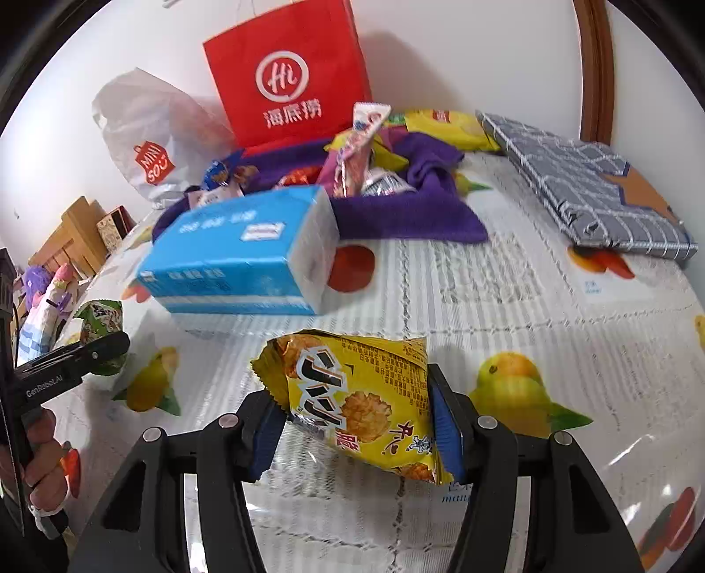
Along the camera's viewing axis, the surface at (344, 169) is 232 millimetres out.
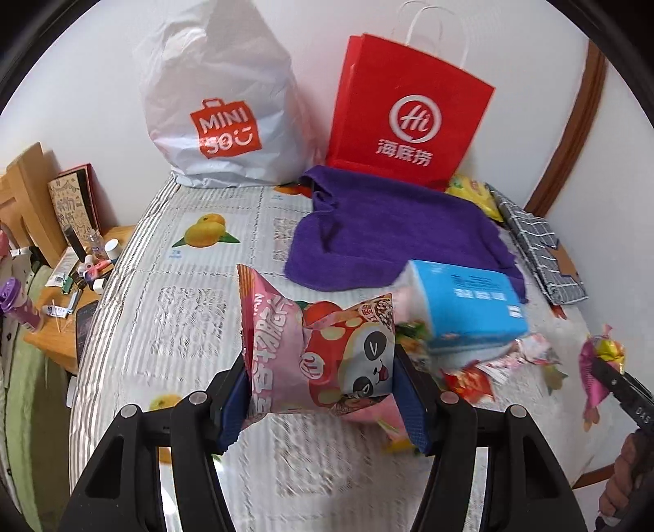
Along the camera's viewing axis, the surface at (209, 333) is 219 millimetres out.
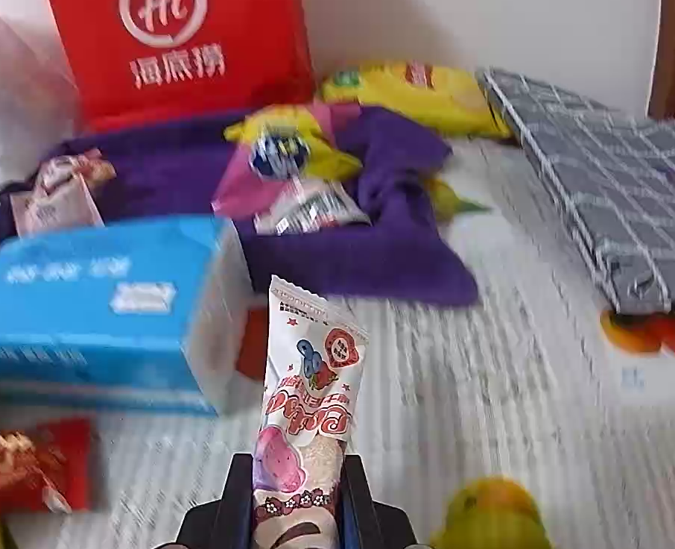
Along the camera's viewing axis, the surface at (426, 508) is 161 millimetres out.
